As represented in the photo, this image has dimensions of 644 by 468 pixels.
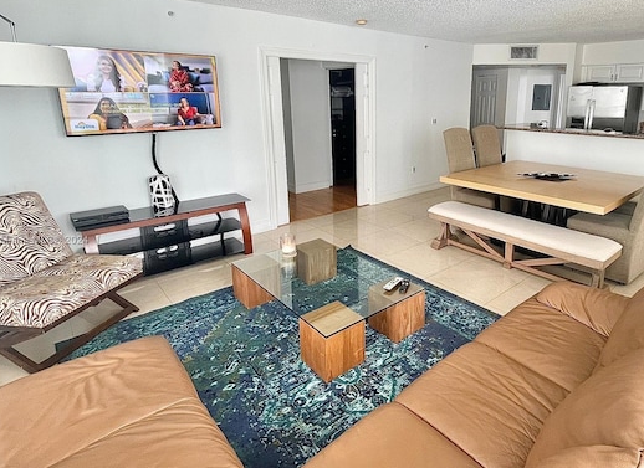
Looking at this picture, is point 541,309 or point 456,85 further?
point 456,85

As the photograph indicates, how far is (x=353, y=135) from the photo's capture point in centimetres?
720

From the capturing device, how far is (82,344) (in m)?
2.66

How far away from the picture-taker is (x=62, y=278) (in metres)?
2.70

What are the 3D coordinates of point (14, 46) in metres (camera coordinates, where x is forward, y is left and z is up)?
(2.31, 1.67, 1.02)

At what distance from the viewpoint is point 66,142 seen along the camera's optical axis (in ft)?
11.6

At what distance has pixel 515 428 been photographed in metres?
1.35

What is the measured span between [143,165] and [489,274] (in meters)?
3.27

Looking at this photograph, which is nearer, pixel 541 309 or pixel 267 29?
pixel 541 309

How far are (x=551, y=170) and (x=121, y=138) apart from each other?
425 cm

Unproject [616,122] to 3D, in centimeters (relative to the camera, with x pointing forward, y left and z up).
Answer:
(696, -492, 187)

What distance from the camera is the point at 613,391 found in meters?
1.02

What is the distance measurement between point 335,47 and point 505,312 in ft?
11.8

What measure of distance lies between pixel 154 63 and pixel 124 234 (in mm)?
1560

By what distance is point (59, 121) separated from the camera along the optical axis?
347 cm

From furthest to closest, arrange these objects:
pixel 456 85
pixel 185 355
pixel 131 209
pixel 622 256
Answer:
pixel 456 85
pixel 131 209
pixel 622 256
pixel 185 355

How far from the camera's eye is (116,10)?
3565 mm

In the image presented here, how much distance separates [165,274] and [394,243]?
2.28m

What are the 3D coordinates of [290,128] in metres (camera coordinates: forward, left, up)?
(6.47, 0.49, 1.63)

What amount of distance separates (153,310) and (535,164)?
168 inches

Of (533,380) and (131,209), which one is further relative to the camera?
(131,209)

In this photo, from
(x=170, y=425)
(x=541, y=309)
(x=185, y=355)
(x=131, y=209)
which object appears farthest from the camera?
(x=131, y=209)

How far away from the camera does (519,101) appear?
7.88 metres
